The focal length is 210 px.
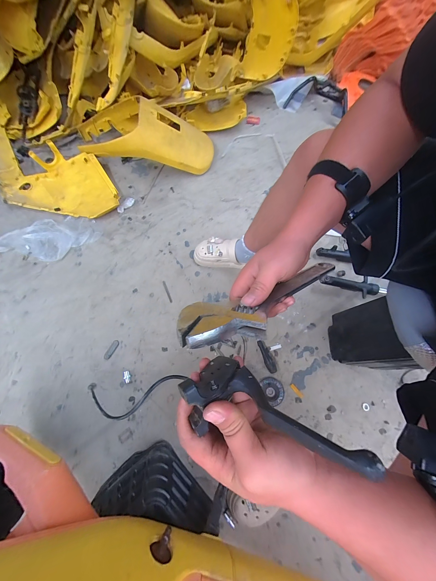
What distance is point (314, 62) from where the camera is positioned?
4.210 ft

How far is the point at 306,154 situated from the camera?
0.374 metres

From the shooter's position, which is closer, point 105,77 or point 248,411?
point 248,411

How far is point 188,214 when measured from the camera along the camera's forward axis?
3.044 ft

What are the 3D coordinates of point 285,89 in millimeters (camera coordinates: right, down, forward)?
(365, -1089, 1135)

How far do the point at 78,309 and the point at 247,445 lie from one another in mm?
840

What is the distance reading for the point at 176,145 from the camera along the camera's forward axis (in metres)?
0.889

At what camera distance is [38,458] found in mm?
415

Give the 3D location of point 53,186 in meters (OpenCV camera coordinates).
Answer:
(-0.734, -0.464, 0.939)

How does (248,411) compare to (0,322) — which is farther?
(0,322)

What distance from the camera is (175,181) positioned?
3.205 ft

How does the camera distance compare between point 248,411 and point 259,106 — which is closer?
point 248,411

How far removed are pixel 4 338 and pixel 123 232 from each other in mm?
572

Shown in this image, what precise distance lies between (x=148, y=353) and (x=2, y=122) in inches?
54.36

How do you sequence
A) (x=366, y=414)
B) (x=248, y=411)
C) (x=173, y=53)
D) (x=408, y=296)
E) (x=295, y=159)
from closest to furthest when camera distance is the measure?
(x=248, y=411) < (x=295, y=159) < (x=408, y=296) < (x=366, y=414) < (x=173, y=53)

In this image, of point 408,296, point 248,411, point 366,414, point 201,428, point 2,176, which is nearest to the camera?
point 201,428

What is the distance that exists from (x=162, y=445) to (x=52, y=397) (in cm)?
40.8

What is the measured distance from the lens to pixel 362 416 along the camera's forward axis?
67.9cm

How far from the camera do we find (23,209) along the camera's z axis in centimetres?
90.9

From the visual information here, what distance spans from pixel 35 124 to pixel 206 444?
5.185 ft

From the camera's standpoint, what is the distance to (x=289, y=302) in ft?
0.962

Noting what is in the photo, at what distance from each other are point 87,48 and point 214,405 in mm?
1432

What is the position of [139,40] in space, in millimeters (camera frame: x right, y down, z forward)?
(-361, -1146, 964)
